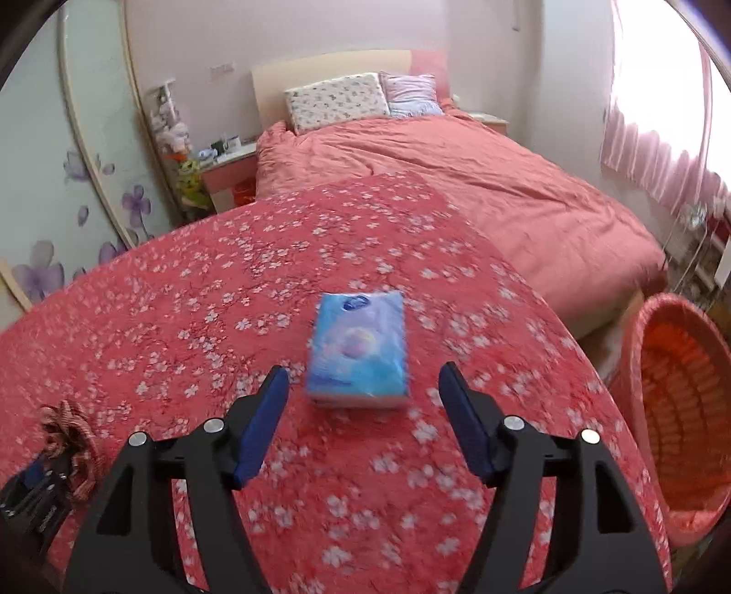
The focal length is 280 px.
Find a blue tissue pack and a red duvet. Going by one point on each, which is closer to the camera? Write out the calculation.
Blue tissue pack: at (359, 343), depth ≈ 14.5 cm
Red duvet: at (580, 248), depth ≈ 60.4 cm
Comparison: 14.5 < 60.4
Answer: blue tissue pack
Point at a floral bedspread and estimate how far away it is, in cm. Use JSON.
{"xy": [359, 502], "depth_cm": 11.1}
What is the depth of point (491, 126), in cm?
184.0
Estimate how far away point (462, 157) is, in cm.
110.0
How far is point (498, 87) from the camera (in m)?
1.89
